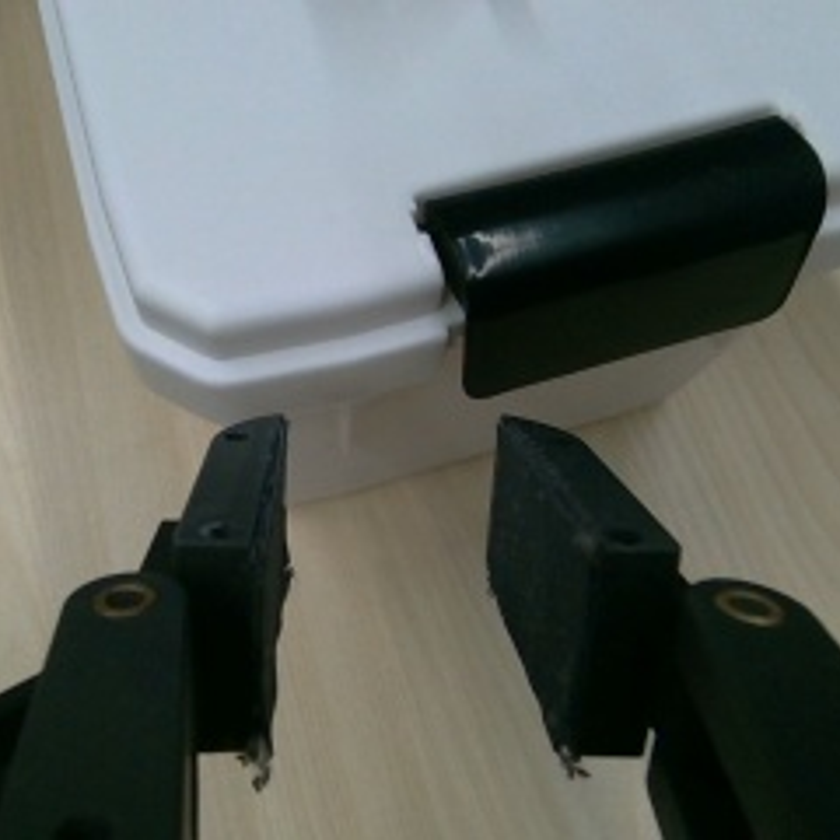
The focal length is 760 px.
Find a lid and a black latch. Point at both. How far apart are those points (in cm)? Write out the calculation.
Lid: pixel (274, 120), depth ≈ 14.0 cm
Black latch: pixel (628, 253), depth ≈ 13.1 cm
Offset across the image ≈ 6.7 cm
Depth offset = 14.0 − 13.1 = 0.9 cm
Distance = √(offset across the image² + depth offset²) = √(6.7² + 0.9²) = 6.8 cm
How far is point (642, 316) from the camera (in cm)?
14.3
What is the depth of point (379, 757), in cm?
23.5
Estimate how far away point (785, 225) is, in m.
0.134
